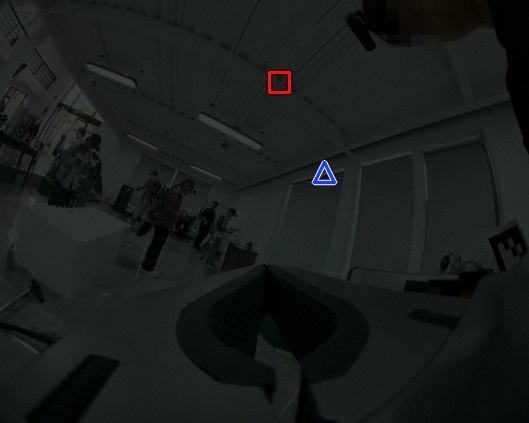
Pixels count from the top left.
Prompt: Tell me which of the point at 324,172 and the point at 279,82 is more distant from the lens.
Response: The point at 324,172.

